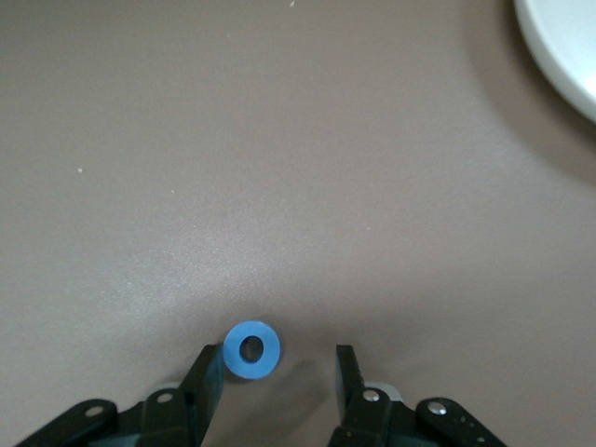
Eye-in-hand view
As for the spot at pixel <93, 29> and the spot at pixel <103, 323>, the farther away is the spot at pixel <93, 29>.
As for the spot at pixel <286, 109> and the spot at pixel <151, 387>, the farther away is the spot at pixel <286, 109>.
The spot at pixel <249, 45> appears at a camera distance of 19.6 cm.
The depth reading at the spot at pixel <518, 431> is 17.2 cm.
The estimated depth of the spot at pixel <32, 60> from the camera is 18.0 cm.
